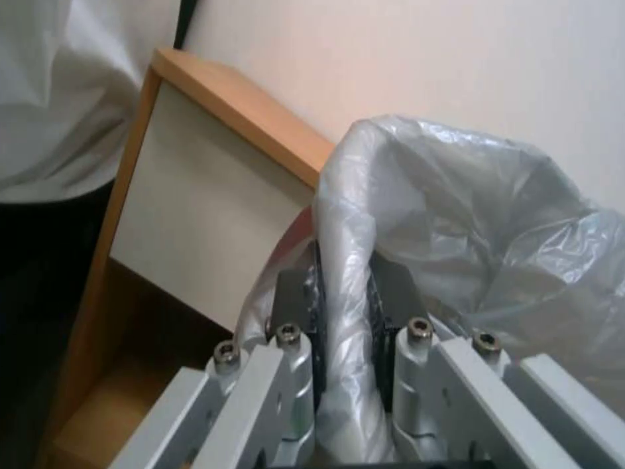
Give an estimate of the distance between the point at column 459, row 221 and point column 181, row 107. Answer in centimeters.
The distance from the point at column 459, row 221 to point column 181, row 107 is 24.9 cm.
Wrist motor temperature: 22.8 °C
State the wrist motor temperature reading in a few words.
22.8 °C
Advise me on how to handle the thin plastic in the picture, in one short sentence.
Grip it firmly but pull slowly so it doesn't tear.
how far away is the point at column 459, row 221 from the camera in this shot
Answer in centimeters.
The point at column 459, row 221 appears at a camera distance of 17.5 cm.
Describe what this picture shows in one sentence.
A robot gripper is pinching the edge of a translucent plastic bag, with a light wood and white piece of furniture and a pale wall behind it.
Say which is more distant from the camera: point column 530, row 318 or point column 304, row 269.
Of the pair point column 530, row 318 and point column 304, row 269, the one farther out is point column 530, row 318.
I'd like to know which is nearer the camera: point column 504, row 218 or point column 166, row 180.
Comparing point column 504, row 218 and point column 166, row 180, the smaller distance from the camera belongs to point column 504, row 218.
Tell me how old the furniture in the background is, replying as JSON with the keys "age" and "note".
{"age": null, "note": "The furniture's age can't be told from the photo."}
